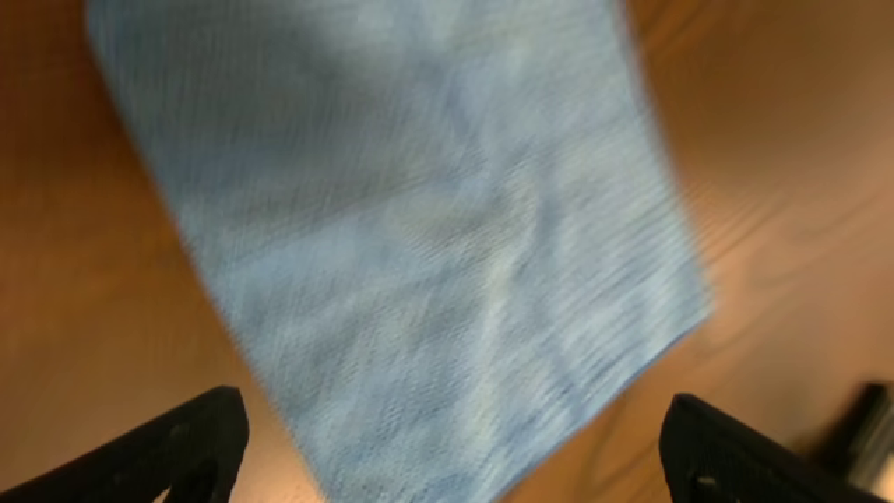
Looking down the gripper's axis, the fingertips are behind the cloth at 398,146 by 16.3 centimeters.
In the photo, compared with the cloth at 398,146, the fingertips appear lower.
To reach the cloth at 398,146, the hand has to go left.
